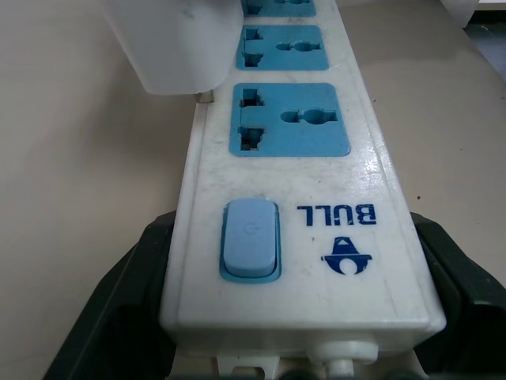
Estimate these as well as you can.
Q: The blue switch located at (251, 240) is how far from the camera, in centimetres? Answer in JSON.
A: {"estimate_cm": 6.4}
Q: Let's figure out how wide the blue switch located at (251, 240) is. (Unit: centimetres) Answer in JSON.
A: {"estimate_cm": 1.3}
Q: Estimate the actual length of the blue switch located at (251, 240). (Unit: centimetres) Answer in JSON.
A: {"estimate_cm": 1.8}
